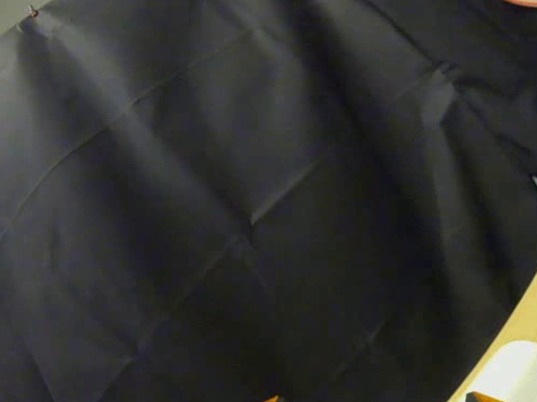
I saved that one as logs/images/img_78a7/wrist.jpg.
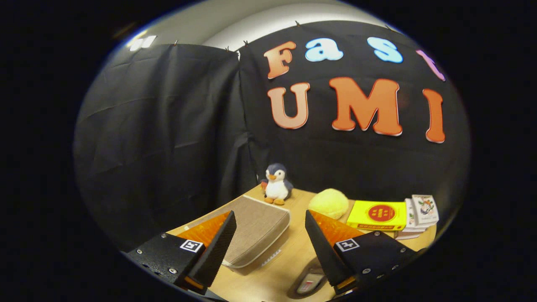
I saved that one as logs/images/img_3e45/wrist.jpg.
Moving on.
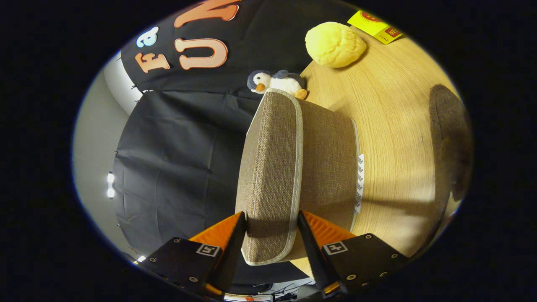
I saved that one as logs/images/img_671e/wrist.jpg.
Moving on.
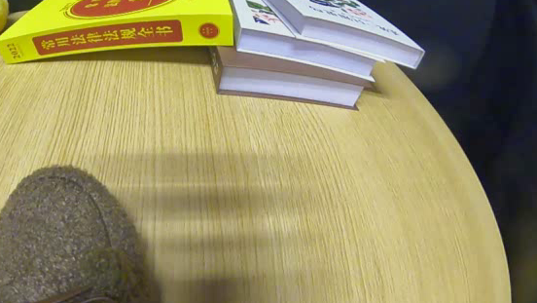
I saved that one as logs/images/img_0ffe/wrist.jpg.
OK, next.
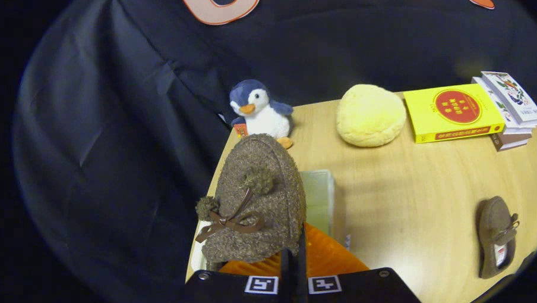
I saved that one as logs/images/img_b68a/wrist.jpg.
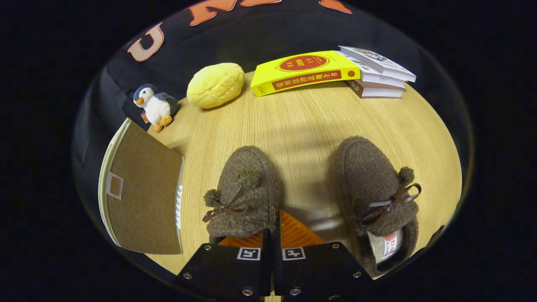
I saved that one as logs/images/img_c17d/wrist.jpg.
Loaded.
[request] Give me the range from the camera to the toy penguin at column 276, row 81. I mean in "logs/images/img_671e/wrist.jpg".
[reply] roughly 39.6 cm
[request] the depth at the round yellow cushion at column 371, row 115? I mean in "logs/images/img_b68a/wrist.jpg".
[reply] roughly 35.2 cm
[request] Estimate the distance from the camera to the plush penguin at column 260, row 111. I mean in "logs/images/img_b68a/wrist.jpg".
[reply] roughly 47.0 cm
